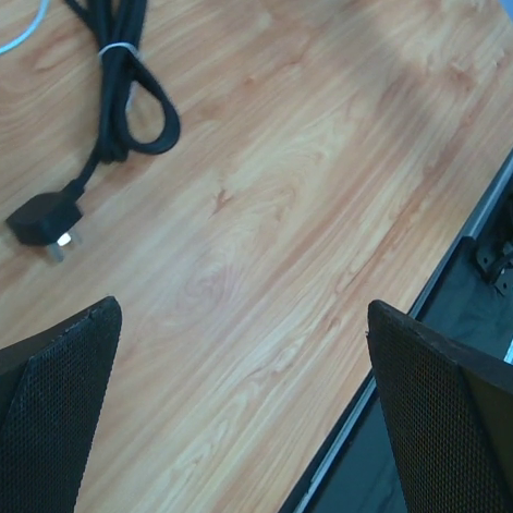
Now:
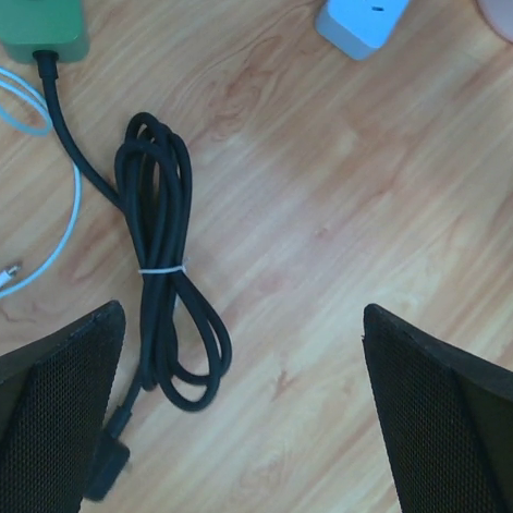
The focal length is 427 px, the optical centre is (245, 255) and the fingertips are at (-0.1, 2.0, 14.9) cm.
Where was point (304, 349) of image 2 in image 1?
[239, 173]
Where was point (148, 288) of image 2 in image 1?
[107, 64]
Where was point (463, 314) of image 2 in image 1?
[366, 171]
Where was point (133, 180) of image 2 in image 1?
out of view
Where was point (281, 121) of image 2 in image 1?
out of view
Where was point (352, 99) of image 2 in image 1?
out of view
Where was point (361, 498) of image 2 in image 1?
[297, 325]
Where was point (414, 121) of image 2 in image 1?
[313, 18]
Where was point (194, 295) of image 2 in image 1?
[148, 76]
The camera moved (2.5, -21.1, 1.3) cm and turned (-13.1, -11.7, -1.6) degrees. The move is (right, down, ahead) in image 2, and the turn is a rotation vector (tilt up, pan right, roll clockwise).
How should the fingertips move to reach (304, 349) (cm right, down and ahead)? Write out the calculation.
Same point in image 1: (239, 173)
Lens distortion: small
Without the rotation = (239, 173) rotated by (13.1, 11.7, 1.6) degrees = (334, 63)
Parallax in y = 63 - 349 = -286 px
Pixels from centre = 63 - 255 = -192 px
Depth = (focal length * move down - pixels from centre * move ahead) / parallax = (427 * (-21.1) - (-192) * 1.3) / (-286) = (-9009.7 - (-249.6)) / (-286) = -8760.1 / (-286) = 30.6 cm
Right of the camera = (x - centre x) * depth / focal length = (304 - 245) * 30.6 / 427 = 4.2 cm
Down from the camera = (y - centre y) * depth / focal length = (349 - 255) * 30.6 / 427 = 6.7 cm
From the fingertips = (right, down, depth) - fingertips = (4.2, 6.7, 30.6) - (-0.1, 2.0, 14.9) = (4.3, 4.7, 15.7) cm
Between the fingers? no
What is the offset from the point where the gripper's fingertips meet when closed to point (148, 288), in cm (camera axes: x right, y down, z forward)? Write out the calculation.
Same point in image 1: (107, 64)
Lens distortion: small
Without the rotation = (107, 64) rotated by (13.1, 11.7, 1.6) degrees = (194, -59)
Parallax in y = -59 - 288 = -347 px
Pixels from centre = -59 - 255 = -314 px
Depth = (focal length * move down - pixels from centre * move ahead) / parallax = (427 * (-21.1) - (-314) * 1.3) / (-347) = (-9009.7 - (-408.2)) / (-347) = -8601.5 / (-347) = 24.8 cm
Right of the camera = (x - centre x) * depth / focal length = (148 - 245) * 24.8 / 427 = -5.6 cm
Down from the camera = (y - centre y) * depth / focal length = (288 - 255) * 24.8 / 427 = 1.9 cm
From the fingertips = (right, down, depth) - fingertips = (-5.6, 1.9, 24.8) - (-0.1, 2.0, 14.9) = (-5.5, -0.1, 9.9) cm
Between the fingers? no
